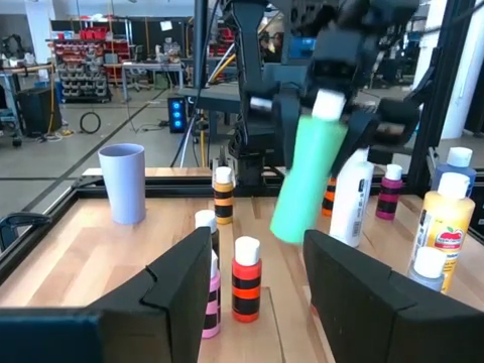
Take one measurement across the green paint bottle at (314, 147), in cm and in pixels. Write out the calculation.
Physical span ≈ 16.6 cm
Endpoints: (283, 240), (334, 92)
Span in the image = √((334 − 283)² + (240 − 92)²) = 157 px
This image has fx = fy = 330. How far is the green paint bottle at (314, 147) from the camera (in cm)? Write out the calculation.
Depth = focal length × physical span ÷ span in the image = 330 × 16.6 ÷ 157 = 34.9 cm
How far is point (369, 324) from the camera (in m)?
0.067
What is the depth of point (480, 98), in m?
3.649
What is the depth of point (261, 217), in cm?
61.3
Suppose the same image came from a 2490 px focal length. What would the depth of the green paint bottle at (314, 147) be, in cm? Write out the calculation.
Depth = focal length × physical span ÷ span in the image = 2490 × 16.6 ÷ 157 = 263.3 cm
